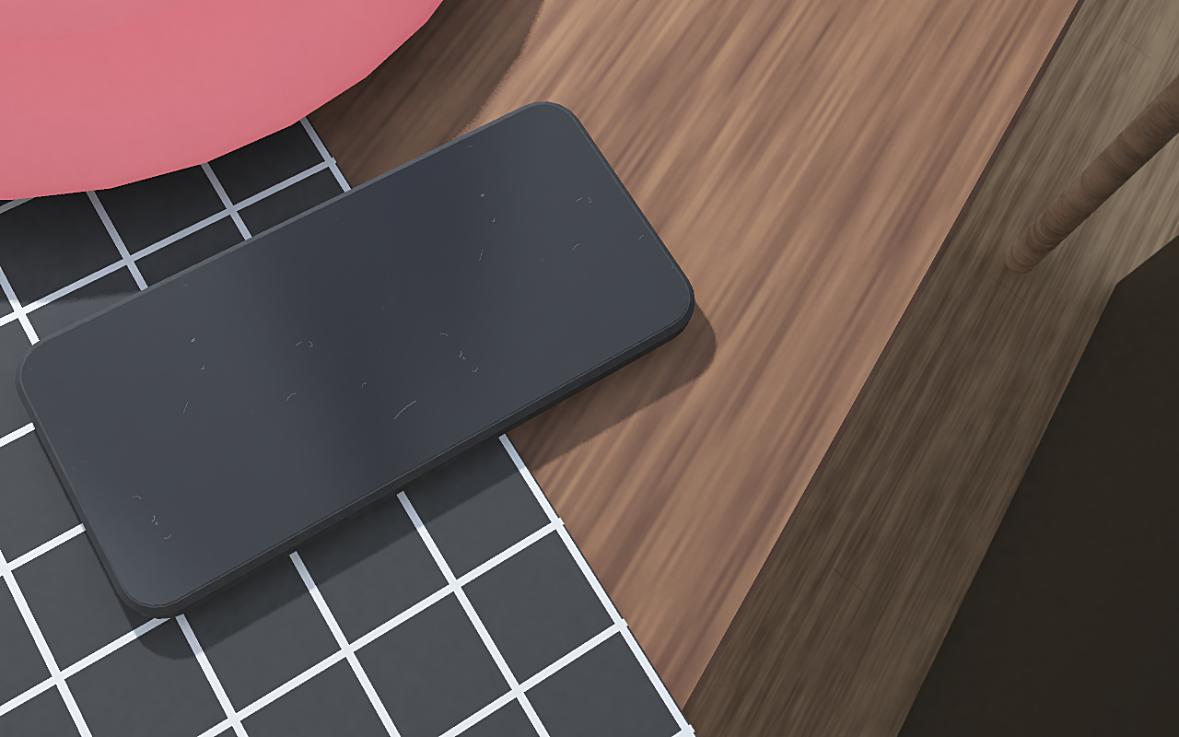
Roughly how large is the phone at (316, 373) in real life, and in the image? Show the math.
True span ≈ 14.8 cm
Opposite edges: (70, 497), (641, 212)
Span in the image = √((641 - 70)² + (497 - 212)²) = 638 px
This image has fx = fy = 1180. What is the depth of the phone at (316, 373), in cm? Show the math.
Distance from the camera = focal length · true span / span in the image = 1180 · 14.8 / 638 = 27.4 cm
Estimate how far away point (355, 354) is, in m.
0.276
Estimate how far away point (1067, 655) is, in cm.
67.4
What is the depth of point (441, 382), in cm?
27.5
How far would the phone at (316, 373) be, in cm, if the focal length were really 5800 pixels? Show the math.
Distance from the camera = focal length · true span / span in the image = 5800 · 14.8 / 638 = 134.5 cm
